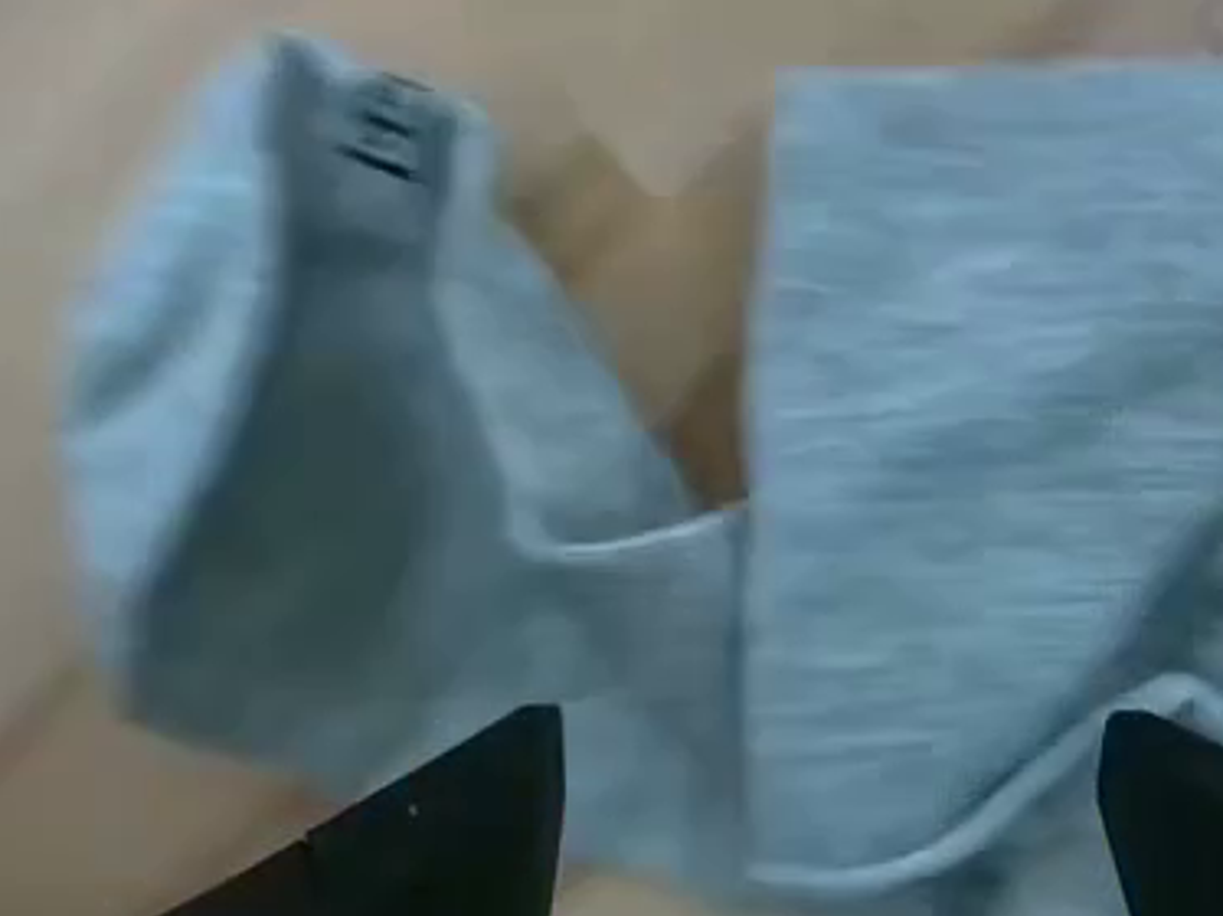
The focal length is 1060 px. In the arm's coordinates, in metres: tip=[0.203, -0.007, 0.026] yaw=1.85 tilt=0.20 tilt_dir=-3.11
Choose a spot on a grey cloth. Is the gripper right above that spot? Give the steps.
Grey cloth: at (1110, 312)
Where the gripper would land: (828, 767)
Error right in the picture ≈ 0.029 m
Error up in the picture ≈ 0.047 m
Picture right, in the arm's axes = (cos(yaw), sin(yaw)) = (cos(1.85), sin(1.85)) = (-0.276, 0.961)
Picture up, in the arm's axes = (-sin(yaw), cos(yaw)) = (-0.961, -0.276)
Move = error right × picture right + error up × picture up = 0.029 × (-0.276, 0.961) + 0.047 × (-0.961, -0.276) = (-0.053, 0.015) m
New position = tip + move = (0.203, -0.007) + (-0.053, 0.015) = (0.150, 0.008) m
Length of the move = √((-0.053)² + 0.015²) = 0.055 m
Lined up (within 0.02 m)? 0.055 ≥ 0.02, so no
